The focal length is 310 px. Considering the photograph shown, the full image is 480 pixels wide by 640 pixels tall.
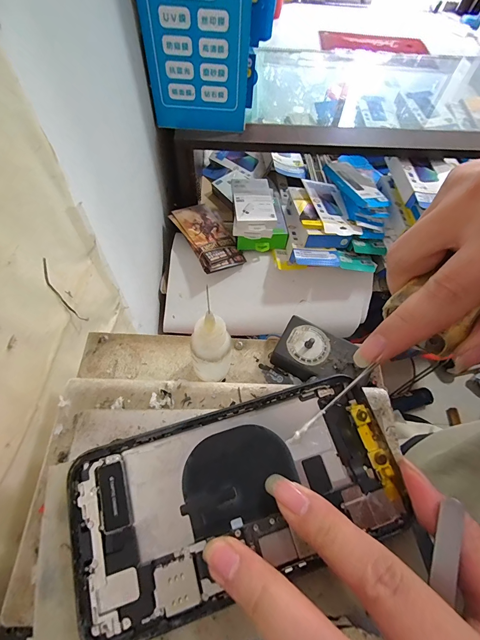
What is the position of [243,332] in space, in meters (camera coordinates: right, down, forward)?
(0.010, 0.037, 0.889)

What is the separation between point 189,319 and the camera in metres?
0.86

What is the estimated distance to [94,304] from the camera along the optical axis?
459 millimetres

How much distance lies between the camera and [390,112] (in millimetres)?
1061

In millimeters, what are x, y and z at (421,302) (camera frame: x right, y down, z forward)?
(84, -8, 143)

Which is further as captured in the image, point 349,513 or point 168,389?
point 168,389

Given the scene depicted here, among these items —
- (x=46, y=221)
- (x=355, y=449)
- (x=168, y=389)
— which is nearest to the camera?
(x=355, y=449)

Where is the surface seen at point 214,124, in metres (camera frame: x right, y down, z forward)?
(-0.063, -0.481, 0.759)

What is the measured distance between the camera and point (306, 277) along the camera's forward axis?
0.89 meters

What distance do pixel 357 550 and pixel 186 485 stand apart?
0.251 ft

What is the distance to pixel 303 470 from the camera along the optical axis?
0.15 m

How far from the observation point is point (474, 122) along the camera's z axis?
1.08 metres

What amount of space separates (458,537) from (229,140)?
842 mm

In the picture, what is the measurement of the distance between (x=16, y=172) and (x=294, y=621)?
38.6 centimetres

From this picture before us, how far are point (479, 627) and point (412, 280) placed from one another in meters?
0.15

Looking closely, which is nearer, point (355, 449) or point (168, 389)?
point (355, 449)

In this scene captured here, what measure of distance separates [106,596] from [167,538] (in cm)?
2.9

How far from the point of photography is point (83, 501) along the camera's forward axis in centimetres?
13.8

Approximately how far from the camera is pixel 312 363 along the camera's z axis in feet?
0.94

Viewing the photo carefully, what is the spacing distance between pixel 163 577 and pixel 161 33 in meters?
0.84

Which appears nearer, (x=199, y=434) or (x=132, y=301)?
(x=199, y=434)

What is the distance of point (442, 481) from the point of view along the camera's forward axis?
0.29 m

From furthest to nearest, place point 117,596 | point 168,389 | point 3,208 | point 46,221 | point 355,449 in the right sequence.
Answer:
point 46,221 → point 3,208 → point 168,389 → point 355,449 → point 117,596
